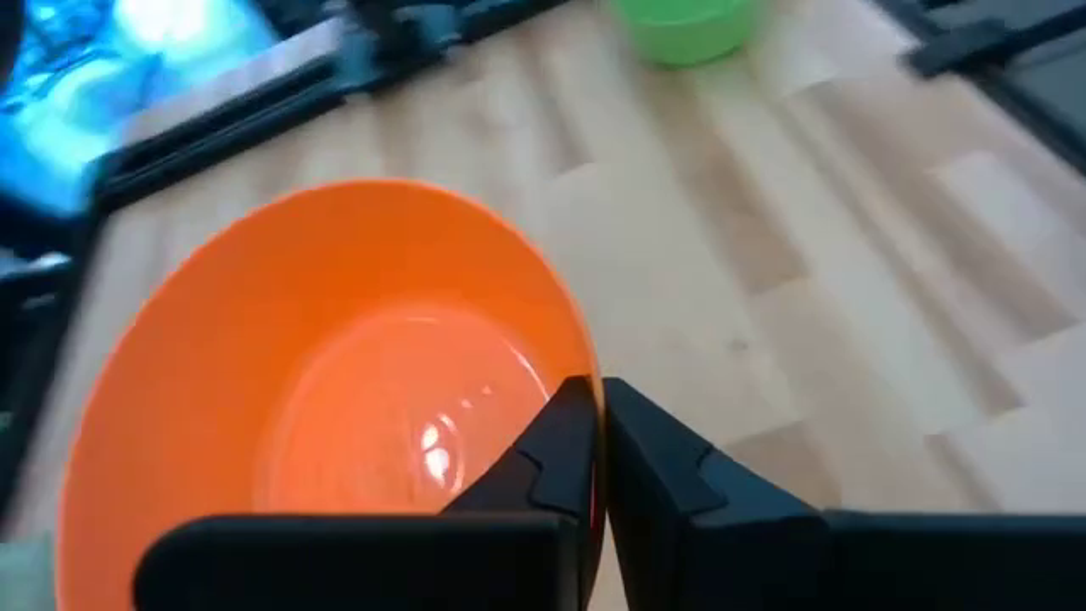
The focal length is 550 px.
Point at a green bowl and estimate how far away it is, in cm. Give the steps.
Position in the image: (684, 31)
Opposite edges: (630, 33), (750, 33)
Span in the image = 750 − 630 = 120 px
Physical span ≈ 8.8 cm
Depth = focal length × physical span ÷ span in the image = 550 × 8.8 ÷ 120 = 40.3 cm
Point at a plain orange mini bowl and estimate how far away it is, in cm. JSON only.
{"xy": [348, 353], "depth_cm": 15.1}
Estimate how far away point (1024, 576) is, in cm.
3.6
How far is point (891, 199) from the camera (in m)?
0.313
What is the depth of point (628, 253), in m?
0.350
